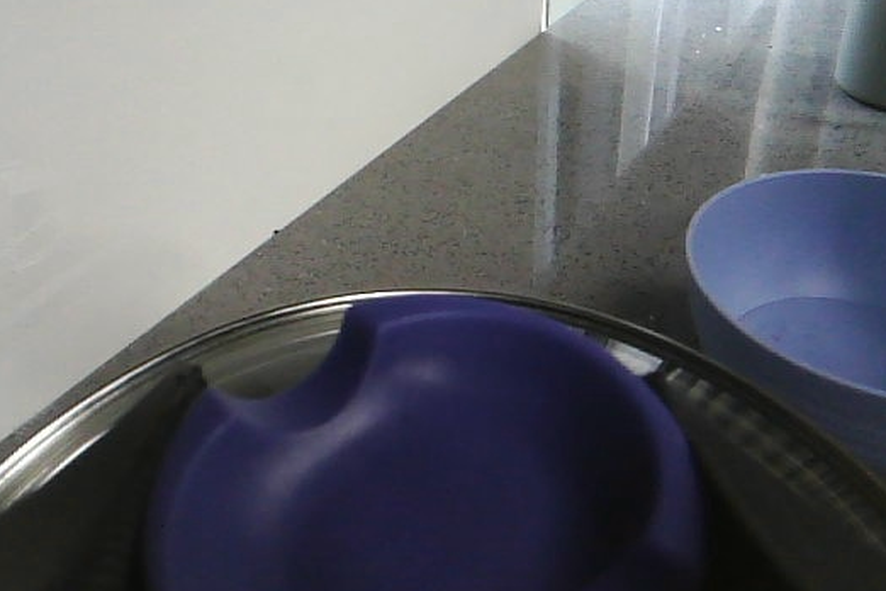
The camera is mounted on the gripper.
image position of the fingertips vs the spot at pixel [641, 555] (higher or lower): higher
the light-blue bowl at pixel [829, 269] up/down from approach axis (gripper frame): 10.4 centimetres down
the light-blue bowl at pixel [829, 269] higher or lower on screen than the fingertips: higher
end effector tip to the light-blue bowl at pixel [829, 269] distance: 34.8 centimetres
